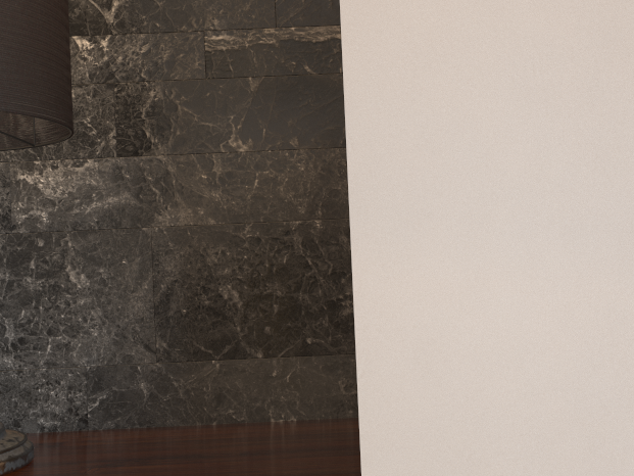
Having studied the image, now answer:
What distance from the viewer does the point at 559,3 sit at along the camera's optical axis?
0.90 metres

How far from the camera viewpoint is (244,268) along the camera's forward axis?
73.4 inches

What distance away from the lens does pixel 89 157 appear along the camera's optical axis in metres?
1.89

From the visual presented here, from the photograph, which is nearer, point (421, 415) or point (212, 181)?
point (421, 415)

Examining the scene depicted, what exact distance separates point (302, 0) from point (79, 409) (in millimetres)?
959

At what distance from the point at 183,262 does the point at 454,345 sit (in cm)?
107

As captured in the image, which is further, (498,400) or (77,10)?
(77,10)

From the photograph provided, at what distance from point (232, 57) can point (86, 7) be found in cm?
32

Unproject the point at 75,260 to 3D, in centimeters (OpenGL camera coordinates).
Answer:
(-49, -5, -189)

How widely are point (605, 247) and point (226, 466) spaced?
0.80 m

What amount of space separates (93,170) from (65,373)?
1.38ft

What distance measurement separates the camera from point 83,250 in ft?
6.18

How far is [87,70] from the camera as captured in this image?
1.89 m

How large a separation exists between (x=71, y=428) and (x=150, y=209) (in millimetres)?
475

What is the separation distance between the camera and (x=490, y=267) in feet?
2.91

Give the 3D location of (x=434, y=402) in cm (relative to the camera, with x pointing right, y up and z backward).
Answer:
(12, -16, -88)

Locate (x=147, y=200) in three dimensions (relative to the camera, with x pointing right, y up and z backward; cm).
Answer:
(-35, 8, -188)

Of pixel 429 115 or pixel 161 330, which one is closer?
pixel 429 115

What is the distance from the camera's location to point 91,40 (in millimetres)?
1895

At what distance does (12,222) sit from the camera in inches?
74.6

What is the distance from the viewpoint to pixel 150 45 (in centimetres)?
189
